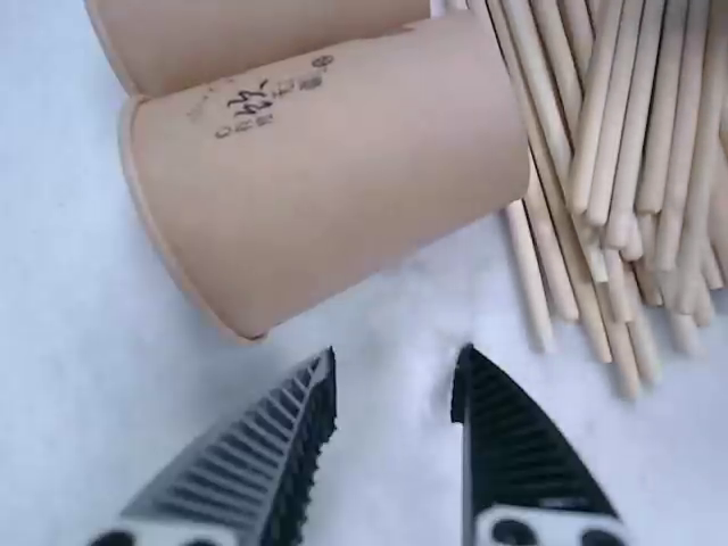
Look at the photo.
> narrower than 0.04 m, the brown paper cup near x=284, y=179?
No
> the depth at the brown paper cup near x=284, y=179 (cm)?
The z-distance from the camera to the brown paper cup near x=284, y=179 is 10.5 cm.
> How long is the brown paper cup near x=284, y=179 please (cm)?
The actual length of the brown paper cup near x=284, y=179 is close to 8.0 cm.
